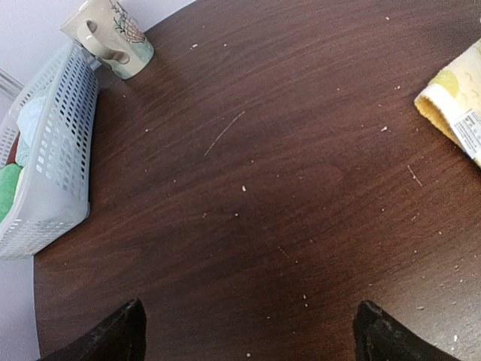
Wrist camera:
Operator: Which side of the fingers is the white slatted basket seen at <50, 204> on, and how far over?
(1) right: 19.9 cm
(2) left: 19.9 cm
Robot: 2
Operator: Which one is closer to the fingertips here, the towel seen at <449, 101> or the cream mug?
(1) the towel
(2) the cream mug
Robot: 1
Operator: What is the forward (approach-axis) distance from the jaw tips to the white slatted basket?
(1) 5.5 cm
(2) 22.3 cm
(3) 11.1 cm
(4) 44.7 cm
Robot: 3
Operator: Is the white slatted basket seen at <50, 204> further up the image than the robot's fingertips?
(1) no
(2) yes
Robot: 2
